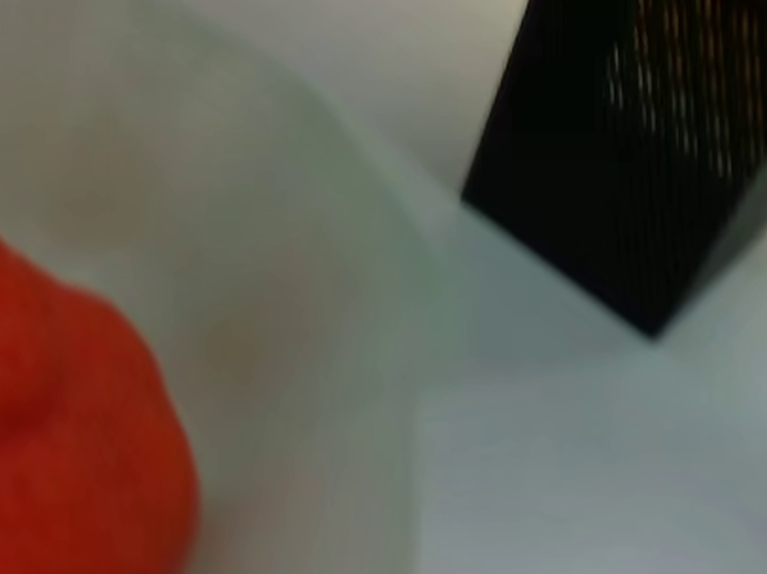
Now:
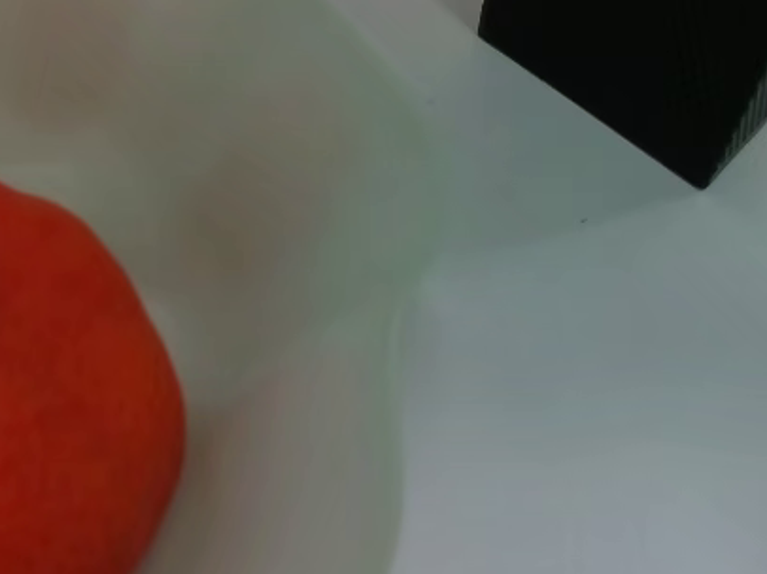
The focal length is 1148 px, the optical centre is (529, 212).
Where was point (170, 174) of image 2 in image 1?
[188, 290]
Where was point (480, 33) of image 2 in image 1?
[464, 194]
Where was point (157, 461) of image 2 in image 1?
[179, 530]
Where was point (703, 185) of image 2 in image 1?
[653, 333]
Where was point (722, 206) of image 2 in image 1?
[667, 353]
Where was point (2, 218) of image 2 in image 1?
[75, 301]
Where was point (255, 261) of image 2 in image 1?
[264, 369]
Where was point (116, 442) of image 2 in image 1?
[152, 505]
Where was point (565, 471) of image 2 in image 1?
out of view
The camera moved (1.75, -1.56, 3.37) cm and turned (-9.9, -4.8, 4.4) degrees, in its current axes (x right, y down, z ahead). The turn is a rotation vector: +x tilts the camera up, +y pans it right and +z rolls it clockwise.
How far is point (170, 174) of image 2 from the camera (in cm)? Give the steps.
Same point in image 1: (188, 290)
Lens distortion: small
Corrected for the turn = (188, 290) rotated by (9.9, 4.8, -4.4) degrees = (289, 113)
Shift in x = 289 − 170 = 119 px
Pixels from centre = 289 − 529 = -240 px
Depth = (focal length × move right − pixels from centre × move ahead) ÷ shift = (1148 × 1.75 − (-240) × 3.37) ÷ 119 = (2009 − (-808.8)) ÷ 119 = 2817.8 ÷ 119 = 23.7 cm
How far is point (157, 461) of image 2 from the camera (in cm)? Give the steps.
Same point in image 1: (179, 530)
Lens distortion: small
Corrected for the turn = (179, 530) rotated by (9.9, 4.8, -4.4) degrees = (308, 341)
Shift in x = 308 − 157 = 151 px
Pixels from centre = 308 − 529 = -221 px
Depth = (focal length × move right − pixels from centre × move ahead) ÷ shift = (1148 × 1.75 − (-221) × 3.37) ÷ 151 = (2009 − (-744.77)) ÷ 151 = 2753.77 ÷ 151 = 18.2 cm
